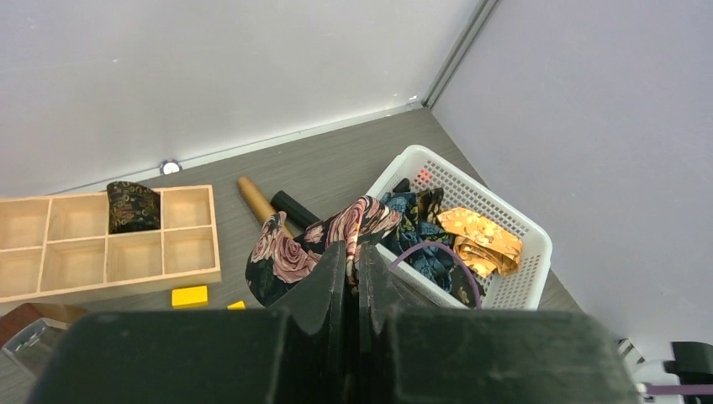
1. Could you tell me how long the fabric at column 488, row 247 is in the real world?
186 mm.
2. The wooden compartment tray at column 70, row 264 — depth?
545 mm.
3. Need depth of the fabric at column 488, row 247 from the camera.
712 mm.
